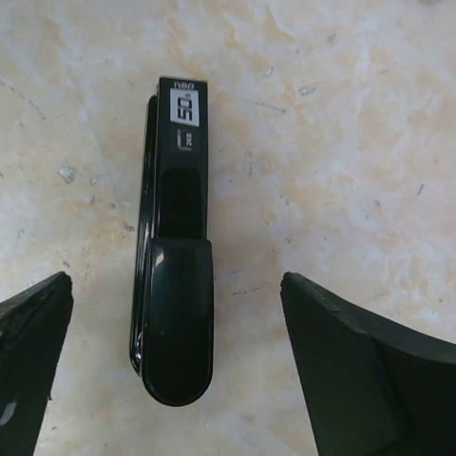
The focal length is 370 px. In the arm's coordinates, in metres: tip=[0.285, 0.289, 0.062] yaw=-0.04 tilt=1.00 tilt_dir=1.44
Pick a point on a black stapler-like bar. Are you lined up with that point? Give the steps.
Black stapler-like bar: pixel (173, 306)
Going straight down, the gripper lands at: (179, 281)
Error right in the picture ≈ -0.003 m
Error up in the picture ≈ -0.009 m
Picture right, in the arm's axes = (cos(yaw), sin(yaw)) = (cos(-0.04), sin(-0.04)) = (0.999, -0.040)
Picture up, in the arm's axes = (-sin(yaw), cos(yaw)) = (0.040, 0.999)
Move = error right × picture right + error up × picture up = -0.003 × (0.999, -0.040) + (-0.009) × (0.040, 0.999) = (-0.003, -0.009) m
Goal = tip + move = (0.285, 0.289) + (-0.003, -0.009) = (0.282, 0.280) m
Distance to move = √((-0.003)² + (-0.009)²) = 0.009 m
Lined up (within 0.02 m)? 0.009 < 0.02, so yes
